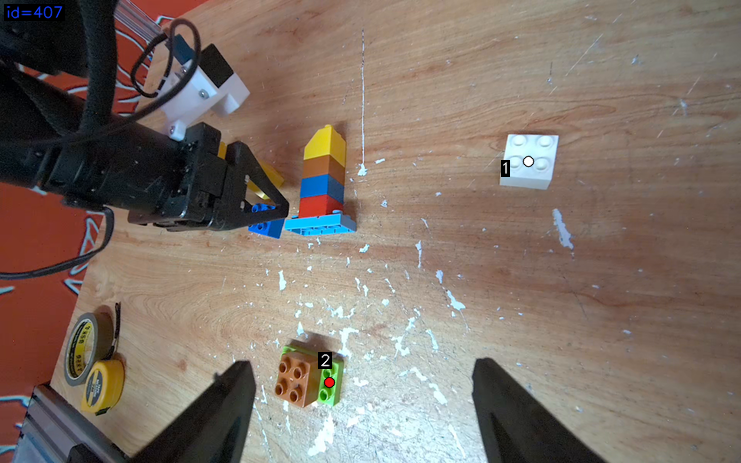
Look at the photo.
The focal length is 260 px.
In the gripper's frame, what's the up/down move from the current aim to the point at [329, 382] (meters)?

down 0.126 meters

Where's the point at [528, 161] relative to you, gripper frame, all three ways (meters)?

right 0.119 meters, up 0.043 meters and forward 0.126 meters

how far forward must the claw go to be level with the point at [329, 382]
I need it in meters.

around 0.082 meters

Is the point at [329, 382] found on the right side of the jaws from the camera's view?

no

